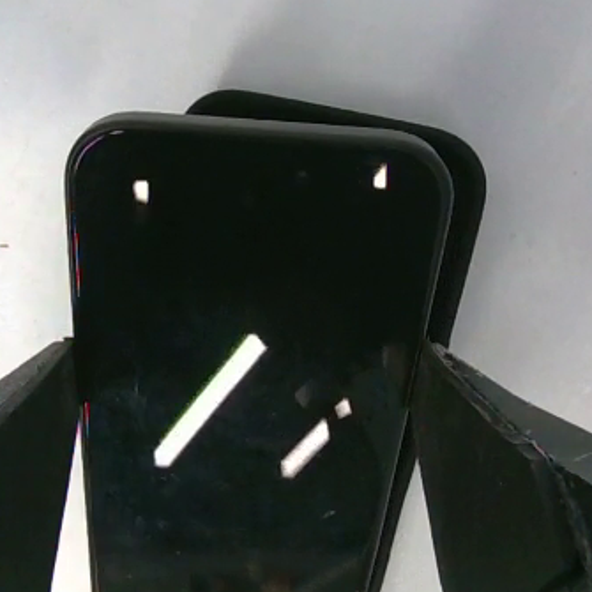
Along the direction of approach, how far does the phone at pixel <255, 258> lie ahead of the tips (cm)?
0.6 cm

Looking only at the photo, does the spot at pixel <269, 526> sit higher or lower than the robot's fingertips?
lower

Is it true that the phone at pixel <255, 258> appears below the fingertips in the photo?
no

